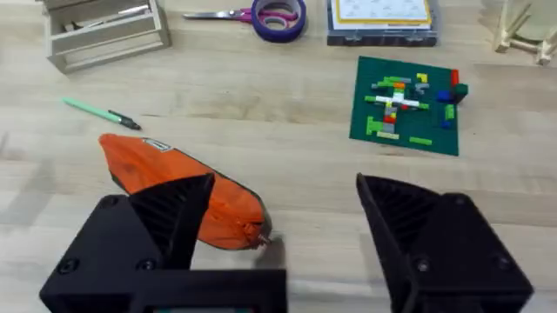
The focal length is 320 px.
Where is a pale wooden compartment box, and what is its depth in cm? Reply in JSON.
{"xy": [124, 30], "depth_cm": 54.5}
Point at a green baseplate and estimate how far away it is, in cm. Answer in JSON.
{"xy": [419, 123], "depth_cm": 49.0}
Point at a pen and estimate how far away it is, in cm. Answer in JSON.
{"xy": [110, 116], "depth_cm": 49.6}
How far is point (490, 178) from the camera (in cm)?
45.7
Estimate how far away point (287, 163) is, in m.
0.469
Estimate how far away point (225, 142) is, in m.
0.484
